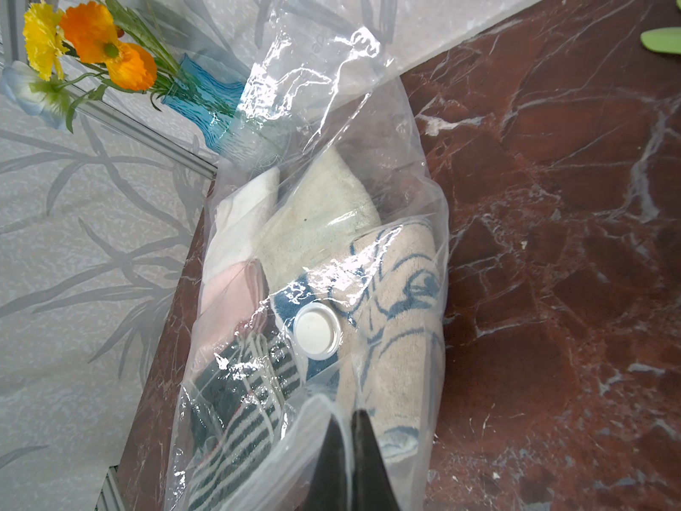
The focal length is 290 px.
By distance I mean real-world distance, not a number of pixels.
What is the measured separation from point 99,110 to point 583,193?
89.7 centimetres

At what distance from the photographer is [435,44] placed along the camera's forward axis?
1.196 feet

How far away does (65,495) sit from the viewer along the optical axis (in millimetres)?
626

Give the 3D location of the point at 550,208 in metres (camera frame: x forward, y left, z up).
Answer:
(0.220, -0.165, 0.035)

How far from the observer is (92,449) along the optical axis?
0.657m

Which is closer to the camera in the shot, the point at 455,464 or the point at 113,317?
the point at 455,464

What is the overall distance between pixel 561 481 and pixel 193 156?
0.909 m

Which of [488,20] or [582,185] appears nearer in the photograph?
[582,185]

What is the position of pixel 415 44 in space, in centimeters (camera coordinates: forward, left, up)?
(38.0, -10.1, 26.1)

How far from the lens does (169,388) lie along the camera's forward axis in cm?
59.8

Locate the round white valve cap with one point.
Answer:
(317, 331)

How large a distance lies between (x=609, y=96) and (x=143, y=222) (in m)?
0.876

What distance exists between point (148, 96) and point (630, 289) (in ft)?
2.675

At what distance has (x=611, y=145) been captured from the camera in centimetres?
20.5

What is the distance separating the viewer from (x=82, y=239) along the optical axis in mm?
658

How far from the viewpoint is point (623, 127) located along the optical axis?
0.203m

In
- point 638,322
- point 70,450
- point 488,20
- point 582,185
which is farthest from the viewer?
point 70,450

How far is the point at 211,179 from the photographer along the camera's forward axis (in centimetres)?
84.7
